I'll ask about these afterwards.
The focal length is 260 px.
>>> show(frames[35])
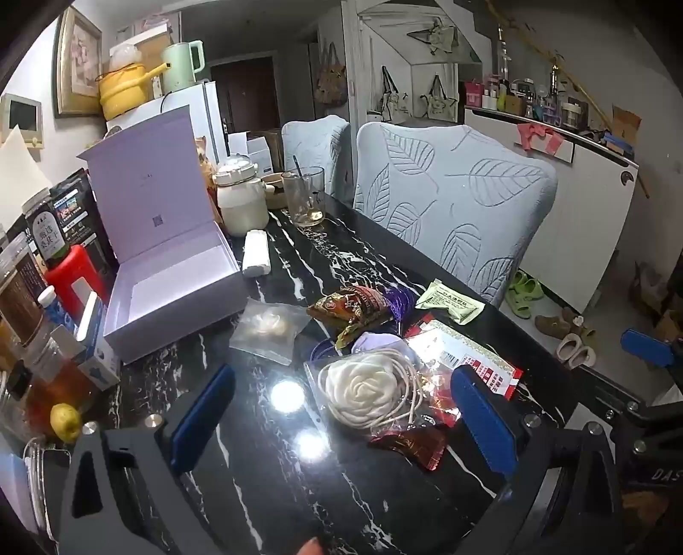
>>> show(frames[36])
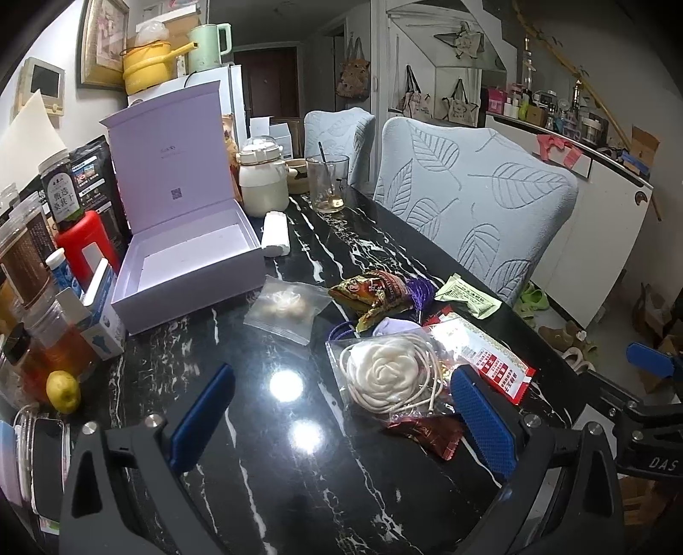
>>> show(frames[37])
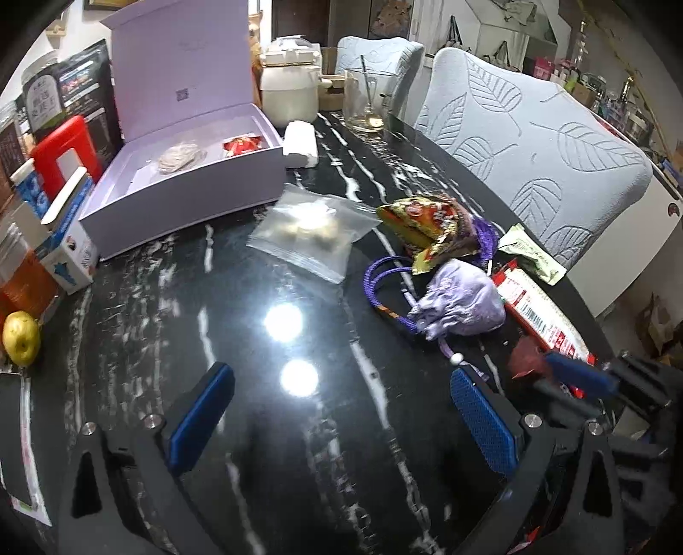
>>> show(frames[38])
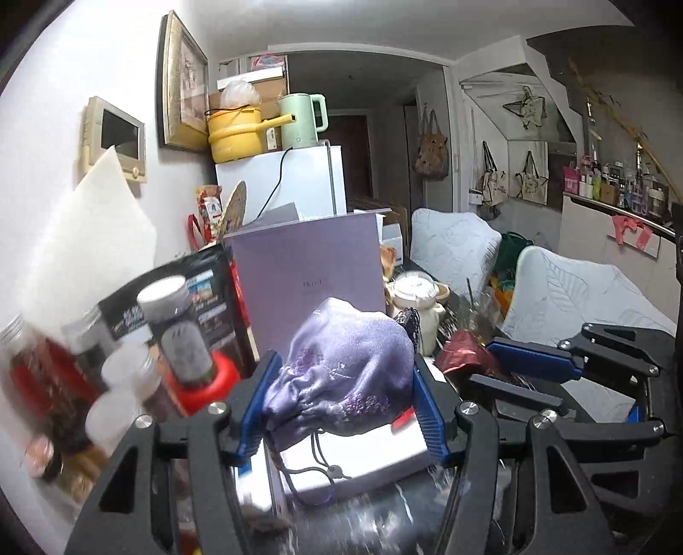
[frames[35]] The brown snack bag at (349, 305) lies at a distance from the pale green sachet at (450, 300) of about 13.9 cm.
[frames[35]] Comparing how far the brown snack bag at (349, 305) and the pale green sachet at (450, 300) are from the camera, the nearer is the brown snack bag.
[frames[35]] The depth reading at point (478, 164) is 36.6 cm.
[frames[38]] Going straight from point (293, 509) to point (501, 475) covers 27.3 cm.
